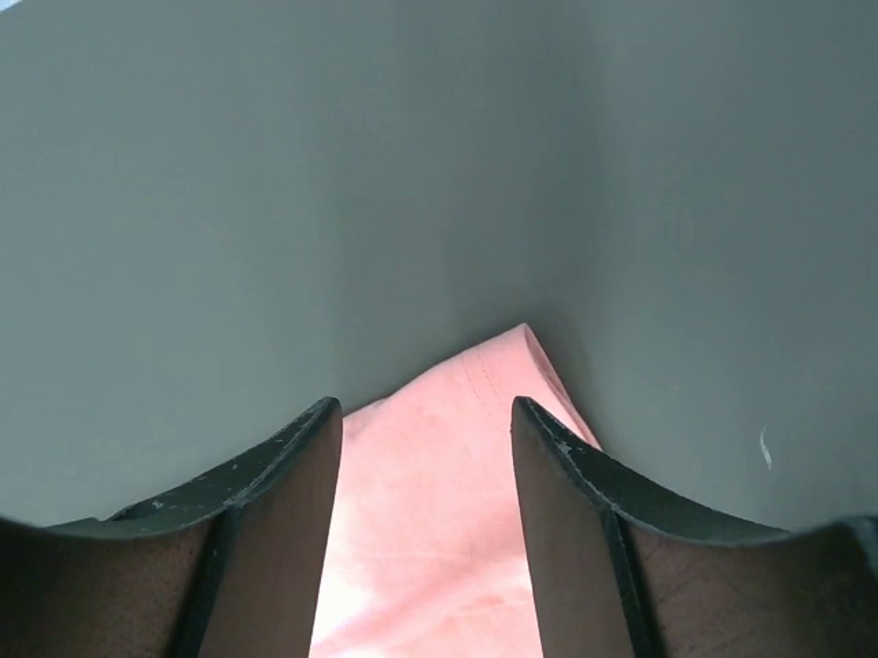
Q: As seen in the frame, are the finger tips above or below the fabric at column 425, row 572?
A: above
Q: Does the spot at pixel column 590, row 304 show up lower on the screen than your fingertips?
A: no
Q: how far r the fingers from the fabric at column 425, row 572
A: 0.115 m
